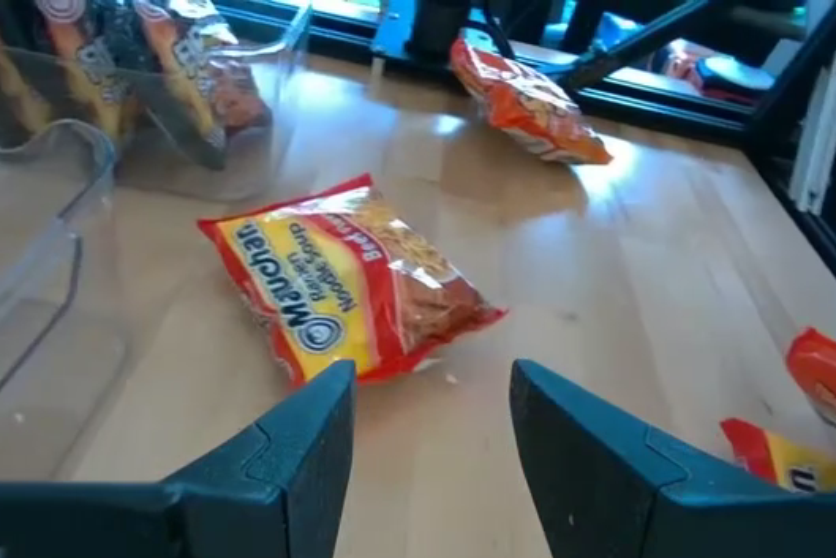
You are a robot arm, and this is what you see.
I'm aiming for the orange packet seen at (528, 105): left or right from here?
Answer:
Right, judging by the image.
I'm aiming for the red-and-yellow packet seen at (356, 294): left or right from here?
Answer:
Left, judging by the image.
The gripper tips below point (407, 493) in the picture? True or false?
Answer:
False.
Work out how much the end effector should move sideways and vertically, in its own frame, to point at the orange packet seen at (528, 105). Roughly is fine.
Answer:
Shift 10 centimetres right and 6 centimetres up.
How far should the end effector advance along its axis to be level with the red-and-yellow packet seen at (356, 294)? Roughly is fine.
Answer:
15 centimetres more.
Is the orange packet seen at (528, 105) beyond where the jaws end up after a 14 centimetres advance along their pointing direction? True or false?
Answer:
True.
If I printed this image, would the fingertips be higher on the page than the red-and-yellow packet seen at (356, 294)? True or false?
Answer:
False.
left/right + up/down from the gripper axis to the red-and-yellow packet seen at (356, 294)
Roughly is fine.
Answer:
Shift 2 centimetres left and 4 centimetres down.
